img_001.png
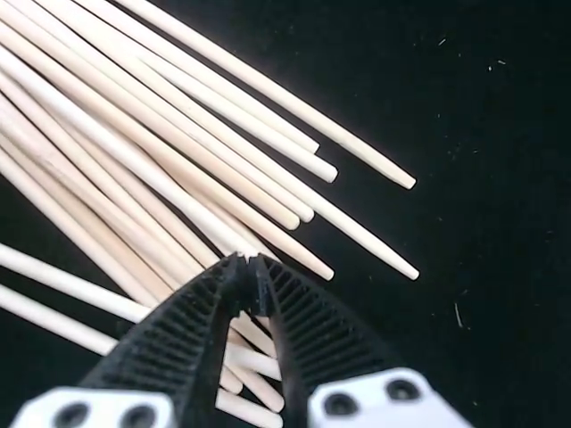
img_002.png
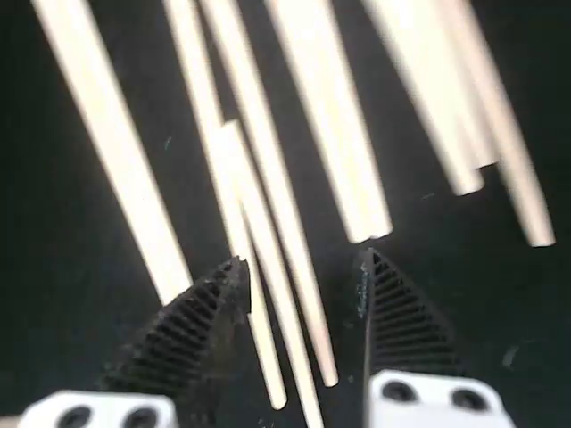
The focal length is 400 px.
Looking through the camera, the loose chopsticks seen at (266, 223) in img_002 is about 13.9 cm away.
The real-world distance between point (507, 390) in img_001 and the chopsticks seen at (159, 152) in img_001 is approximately 15.2 cm.
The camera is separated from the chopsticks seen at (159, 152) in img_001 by 13.7 cm.
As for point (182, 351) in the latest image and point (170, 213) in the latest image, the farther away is point (170, 213) in the latest image.
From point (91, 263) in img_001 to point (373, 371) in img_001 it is 9.7 cm.
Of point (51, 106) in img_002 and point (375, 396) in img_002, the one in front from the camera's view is point (375, 396) in img_002.
